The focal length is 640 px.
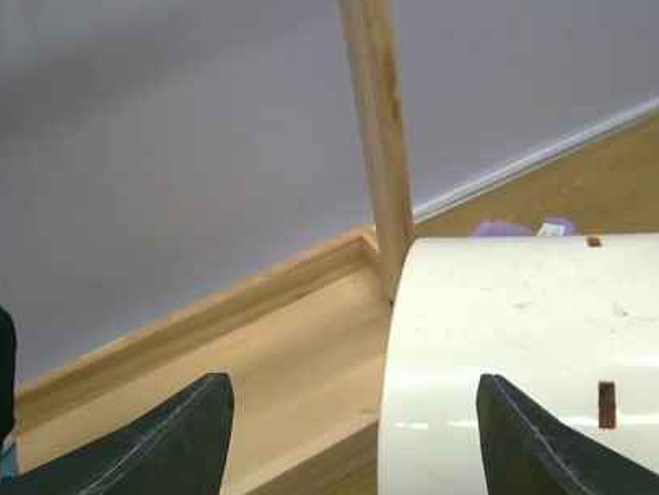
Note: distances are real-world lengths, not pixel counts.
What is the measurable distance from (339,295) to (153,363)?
0.209m

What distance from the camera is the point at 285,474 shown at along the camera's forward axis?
0.501 m

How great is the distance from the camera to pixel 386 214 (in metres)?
0.555

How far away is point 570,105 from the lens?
84.1 cm

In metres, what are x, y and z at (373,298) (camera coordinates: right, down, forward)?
(0.049, 0.057, 0.693)

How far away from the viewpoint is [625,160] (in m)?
0.806

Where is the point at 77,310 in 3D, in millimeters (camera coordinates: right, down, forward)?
(-264, 67, 687)

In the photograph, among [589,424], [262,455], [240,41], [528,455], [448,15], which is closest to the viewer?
[528,455]

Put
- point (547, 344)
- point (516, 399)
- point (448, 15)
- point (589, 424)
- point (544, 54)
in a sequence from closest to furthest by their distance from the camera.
1. point (516, 399)
2. point (589, 424)
3. point (547, 344)
4. point (448, 15)
5. point (544, 54)

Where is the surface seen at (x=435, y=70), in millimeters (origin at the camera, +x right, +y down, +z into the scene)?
(120, -196, 727)

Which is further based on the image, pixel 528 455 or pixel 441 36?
pixel 441 36

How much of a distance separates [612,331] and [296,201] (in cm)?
48.1

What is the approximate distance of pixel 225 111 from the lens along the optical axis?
64.6 cm

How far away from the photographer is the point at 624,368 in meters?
0.284

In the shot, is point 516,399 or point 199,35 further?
point 199,35

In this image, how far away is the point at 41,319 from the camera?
0.674 metres

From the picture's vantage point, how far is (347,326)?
66.9 centimetres

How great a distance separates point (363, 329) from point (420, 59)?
30.1cm

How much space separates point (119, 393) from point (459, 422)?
1.520ft

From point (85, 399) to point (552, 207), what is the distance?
0.568 m

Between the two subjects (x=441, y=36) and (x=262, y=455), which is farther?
(x=441, y=36)

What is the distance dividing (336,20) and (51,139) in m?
0.288

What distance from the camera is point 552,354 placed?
0.298m
